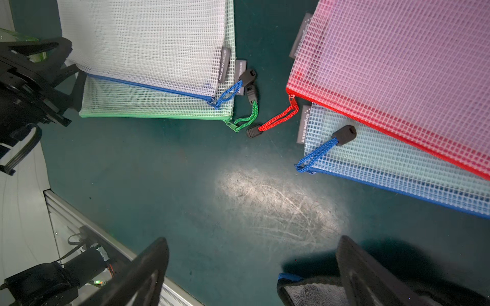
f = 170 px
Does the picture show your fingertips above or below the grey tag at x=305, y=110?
below
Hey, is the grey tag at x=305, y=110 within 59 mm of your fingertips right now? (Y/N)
N
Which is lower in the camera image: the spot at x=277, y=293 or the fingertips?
the spot at x=277, y=293
